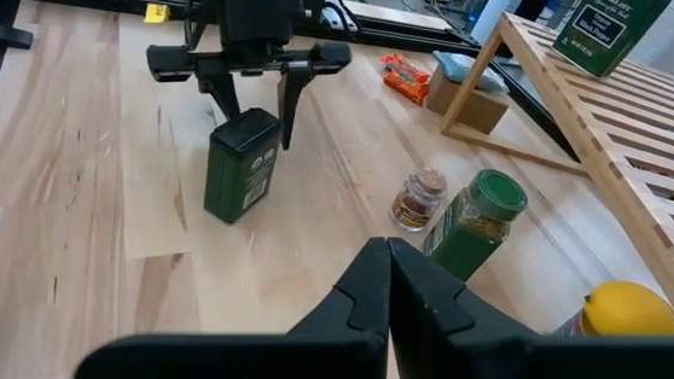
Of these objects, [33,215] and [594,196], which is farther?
[594,196]

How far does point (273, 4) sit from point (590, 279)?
16.69 inches

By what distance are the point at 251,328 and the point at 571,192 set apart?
48.2 centimetres

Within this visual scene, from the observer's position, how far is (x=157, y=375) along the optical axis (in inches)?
1.40

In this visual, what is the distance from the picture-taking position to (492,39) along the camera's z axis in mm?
456

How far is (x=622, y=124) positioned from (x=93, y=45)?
1.758 ft

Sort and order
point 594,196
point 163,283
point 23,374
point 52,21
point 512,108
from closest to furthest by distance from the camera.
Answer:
point 23,374 → point 163,283 → point 52,21 → point 594,196 → point 512,108

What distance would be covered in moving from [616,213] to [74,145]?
417mm

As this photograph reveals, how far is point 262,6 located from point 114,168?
7.25 inches

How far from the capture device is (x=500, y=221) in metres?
0.295

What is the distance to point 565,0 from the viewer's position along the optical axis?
2.786 metres

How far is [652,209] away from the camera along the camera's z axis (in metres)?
0.214

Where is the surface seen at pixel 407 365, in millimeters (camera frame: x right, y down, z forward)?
(15, 37, 82)

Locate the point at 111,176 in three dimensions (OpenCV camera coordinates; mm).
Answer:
(-187, -11, 332)

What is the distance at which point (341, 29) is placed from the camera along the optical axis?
0.643m

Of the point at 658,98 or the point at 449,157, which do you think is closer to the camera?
the point at 658,98

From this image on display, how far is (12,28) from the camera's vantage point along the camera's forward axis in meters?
0.420

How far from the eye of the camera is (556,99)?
1.028 ft

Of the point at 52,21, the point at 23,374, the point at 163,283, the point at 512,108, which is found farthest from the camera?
the point at 512,108

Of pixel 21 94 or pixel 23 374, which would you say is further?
pixel 21 94

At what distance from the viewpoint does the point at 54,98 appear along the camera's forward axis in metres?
0.376

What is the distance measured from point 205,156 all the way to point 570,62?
14.43 inches

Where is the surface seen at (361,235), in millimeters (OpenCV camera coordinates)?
(24, 44, 367)
